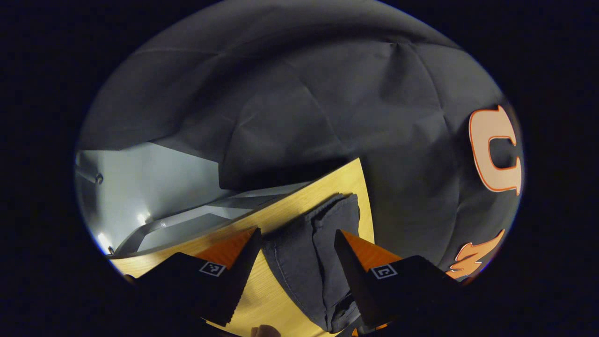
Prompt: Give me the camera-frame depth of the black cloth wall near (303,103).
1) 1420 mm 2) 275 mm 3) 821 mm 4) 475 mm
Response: 4

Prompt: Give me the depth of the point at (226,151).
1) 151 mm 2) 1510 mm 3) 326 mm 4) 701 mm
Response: 4

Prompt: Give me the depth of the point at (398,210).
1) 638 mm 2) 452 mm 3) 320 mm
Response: 2

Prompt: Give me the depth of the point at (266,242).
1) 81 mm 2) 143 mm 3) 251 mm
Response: 2

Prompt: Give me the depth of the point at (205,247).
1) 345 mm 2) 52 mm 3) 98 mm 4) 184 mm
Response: 3

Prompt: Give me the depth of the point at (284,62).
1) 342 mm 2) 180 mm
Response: 1

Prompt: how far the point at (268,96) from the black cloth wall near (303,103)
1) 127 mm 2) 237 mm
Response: 1

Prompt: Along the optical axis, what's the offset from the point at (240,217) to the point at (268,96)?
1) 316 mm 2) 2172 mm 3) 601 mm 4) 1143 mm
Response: 1

